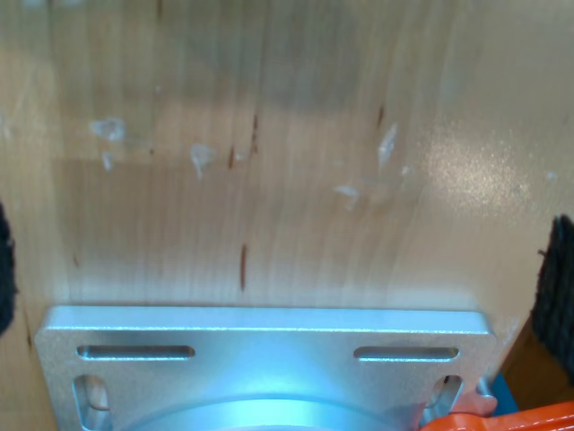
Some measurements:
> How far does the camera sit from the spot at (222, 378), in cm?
15.4
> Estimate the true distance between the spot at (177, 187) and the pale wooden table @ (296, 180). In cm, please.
2.7
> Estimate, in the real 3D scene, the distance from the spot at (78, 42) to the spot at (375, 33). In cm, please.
5.6
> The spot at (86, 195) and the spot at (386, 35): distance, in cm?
7.2
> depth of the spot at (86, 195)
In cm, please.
12.1
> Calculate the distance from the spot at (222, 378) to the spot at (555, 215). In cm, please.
9.8
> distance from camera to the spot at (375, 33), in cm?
10.6
